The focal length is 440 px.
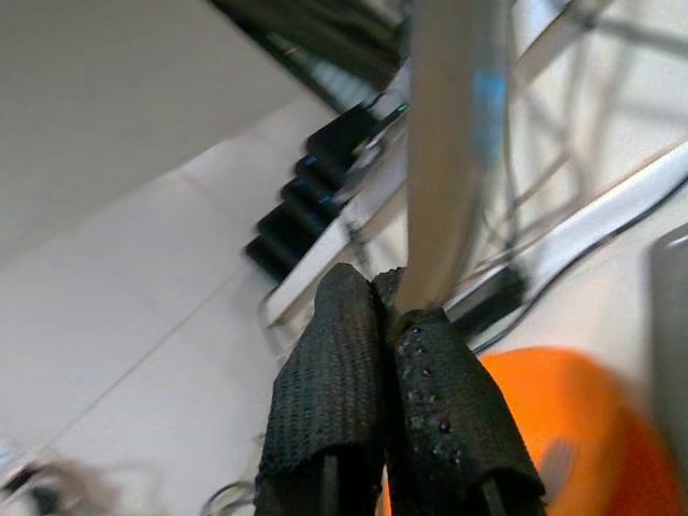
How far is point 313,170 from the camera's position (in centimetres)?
68.9

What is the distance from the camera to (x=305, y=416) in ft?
0.19

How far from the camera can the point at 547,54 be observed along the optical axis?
399 mm

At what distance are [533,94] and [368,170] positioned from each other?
18.8cm

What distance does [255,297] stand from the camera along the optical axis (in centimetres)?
91.3

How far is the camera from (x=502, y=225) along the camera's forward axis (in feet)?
1.66

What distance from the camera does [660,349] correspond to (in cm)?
29.7

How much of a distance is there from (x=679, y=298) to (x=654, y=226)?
4.24 inches

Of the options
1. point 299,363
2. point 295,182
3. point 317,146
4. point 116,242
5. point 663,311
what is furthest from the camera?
point 116,242

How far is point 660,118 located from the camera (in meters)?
0.39

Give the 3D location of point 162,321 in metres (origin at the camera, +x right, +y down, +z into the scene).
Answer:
(-0.347, 0.129, 0.815)

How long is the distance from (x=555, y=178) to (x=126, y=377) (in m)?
0.73

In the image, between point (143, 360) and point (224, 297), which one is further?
point (224, 297)

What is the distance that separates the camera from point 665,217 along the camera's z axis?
0.39 meters

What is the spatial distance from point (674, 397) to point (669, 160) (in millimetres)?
245

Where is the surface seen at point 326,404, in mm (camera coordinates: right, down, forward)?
(-2, 20, 57)

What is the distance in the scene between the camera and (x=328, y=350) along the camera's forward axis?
65 mm

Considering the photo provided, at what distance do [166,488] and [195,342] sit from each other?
248 mm

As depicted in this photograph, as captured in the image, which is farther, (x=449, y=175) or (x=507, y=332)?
(x=507, y=332)

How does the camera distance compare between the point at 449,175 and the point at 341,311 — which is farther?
the point at 449,175

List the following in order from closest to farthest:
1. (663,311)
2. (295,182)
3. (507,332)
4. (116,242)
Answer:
1. (663,311)
2. (507,332)
3. (295,182)
4. (116,242)

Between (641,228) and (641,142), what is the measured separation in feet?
0.27

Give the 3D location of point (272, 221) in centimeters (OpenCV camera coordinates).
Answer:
(-13.6, -6.1, 80.9)
